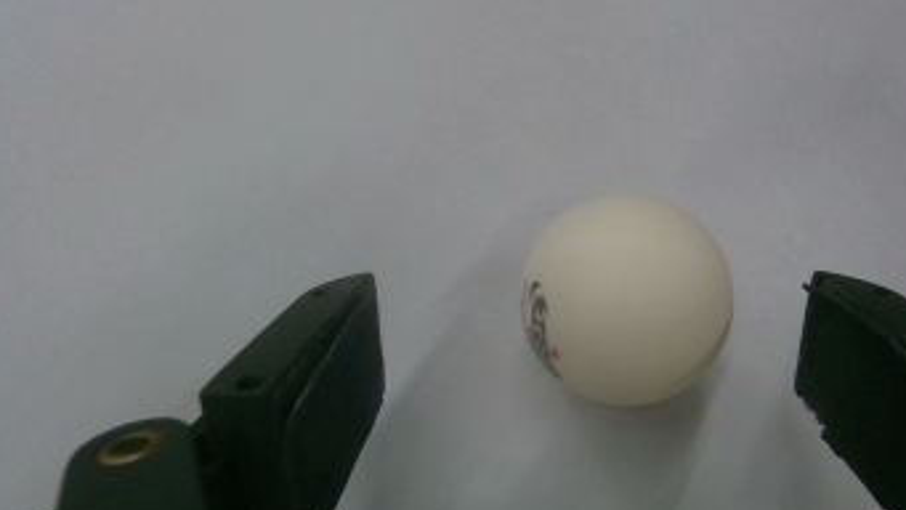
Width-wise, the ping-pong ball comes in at 3.7 cm.
